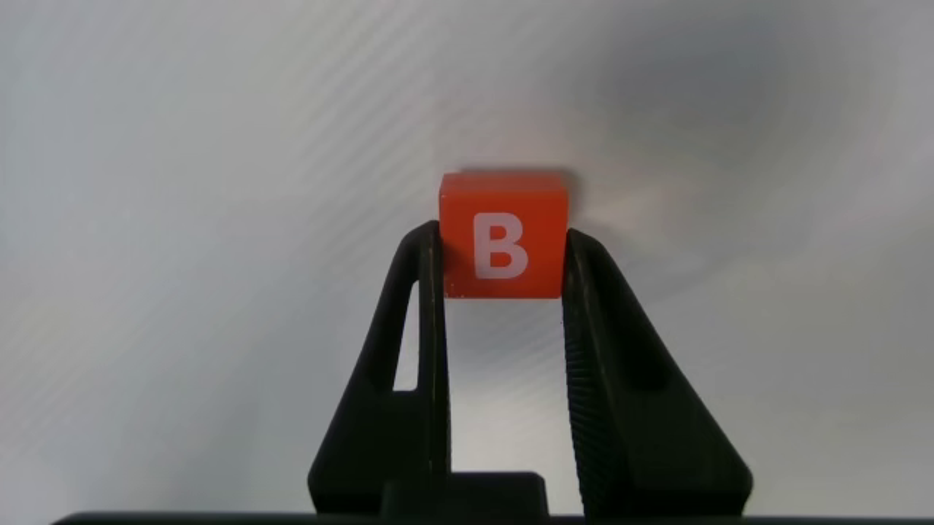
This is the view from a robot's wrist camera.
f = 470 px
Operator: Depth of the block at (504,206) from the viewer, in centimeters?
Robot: 11.2 centimeters.
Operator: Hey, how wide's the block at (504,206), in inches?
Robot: 1.2 inches.
